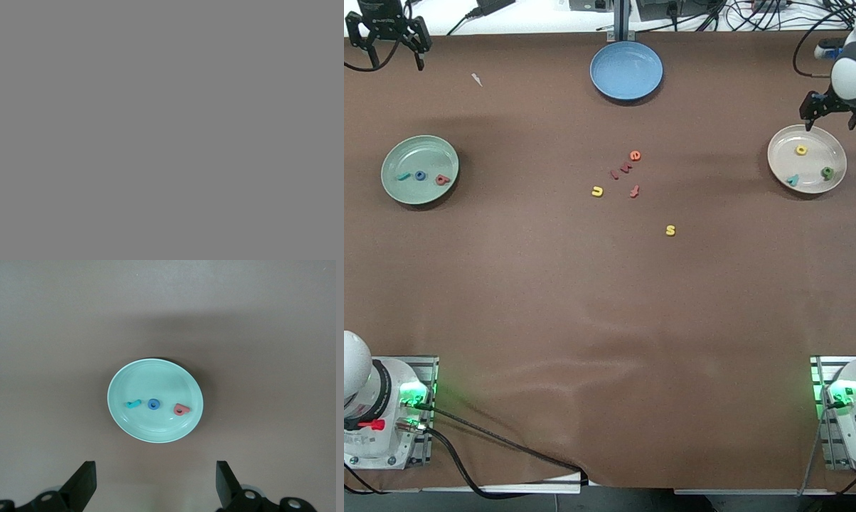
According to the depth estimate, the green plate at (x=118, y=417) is 0.444m from the camera.
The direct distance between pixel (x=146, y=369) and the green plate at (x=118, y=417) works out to 0.125m.
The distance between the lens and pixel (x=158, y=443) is 0.457m.
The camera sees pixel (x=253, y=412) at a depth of 0.438m.
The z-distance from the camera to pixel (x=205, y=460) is 0.507m.
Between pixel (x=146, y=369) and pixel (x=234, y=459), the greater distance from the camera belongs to pixel (x=234, y=459).
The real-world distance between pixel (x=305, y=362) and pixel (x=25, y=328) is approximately 0.548m.
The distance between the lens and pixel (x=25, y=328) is 0.396m.
